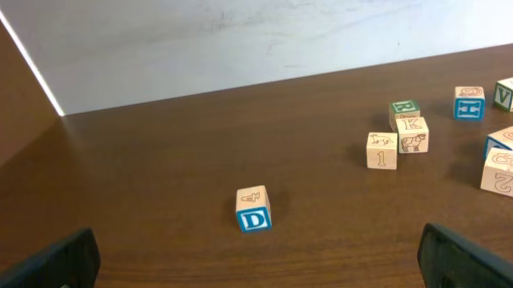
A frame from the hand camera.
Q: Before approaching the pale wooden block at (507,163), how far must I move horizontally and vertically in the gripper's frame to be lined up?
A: The alignment correction needed for the pale wooden block at (507,163) in the tool frame is 21.5 centimeters right and 8.0 centimeters down.
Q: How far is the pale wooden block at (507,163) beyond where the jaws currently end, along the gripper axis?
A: In the gripper's forward direction, the gap from the tips to the pale wooden block at (507,163) measures 17.0 centimeters.
